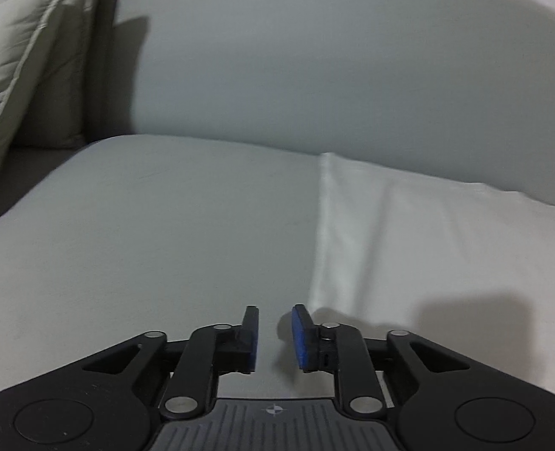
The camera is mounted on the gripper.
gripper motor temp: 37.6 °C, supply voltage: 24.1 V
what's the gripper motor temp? 37.6 °C
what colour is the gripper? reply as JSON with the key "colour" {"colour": "black"}
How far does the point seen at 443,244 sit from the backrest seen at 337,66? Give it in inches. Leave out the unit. 8.5
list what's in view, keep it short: grey sofa-like seat, white cloth, grey cushion, black gripper
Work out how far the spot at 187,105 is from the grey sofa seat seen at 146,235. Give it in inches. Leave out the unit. 8.8
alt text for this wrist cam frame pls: Black gripper facing a grey seat with white fabric
